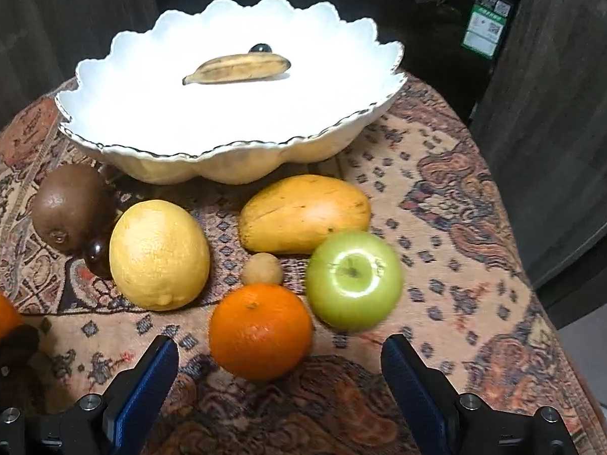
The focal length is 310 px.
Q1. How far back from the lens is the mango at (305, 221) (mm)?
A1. Roughly 163 mm

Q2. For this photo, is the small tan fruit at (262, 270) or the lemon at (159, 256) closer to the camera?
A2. The lemon

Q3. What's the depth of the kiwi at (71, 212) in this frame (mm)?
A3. Roughly 161 mm

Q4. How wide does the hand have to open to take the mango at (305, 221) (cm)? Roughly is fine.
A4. Roughly 5 cm

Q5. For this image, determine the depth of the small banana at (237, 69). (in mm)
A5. Roughly 253 mm

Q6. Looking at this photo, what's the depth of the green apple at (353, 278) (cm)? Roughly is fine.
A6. Roughly 14 cm

